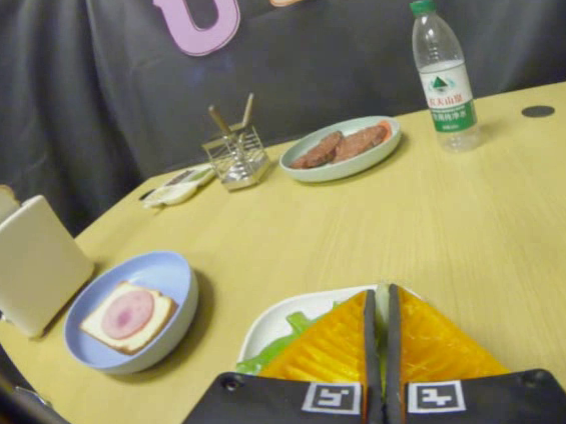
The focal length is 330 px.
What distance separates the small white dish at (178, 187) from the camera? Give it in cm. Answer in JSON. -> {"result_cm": 73.2}
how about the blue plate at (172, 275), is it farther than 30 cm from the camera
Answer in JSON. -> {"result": true}
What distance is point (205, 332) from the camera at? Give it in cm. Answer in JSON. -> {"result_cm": 30.9}
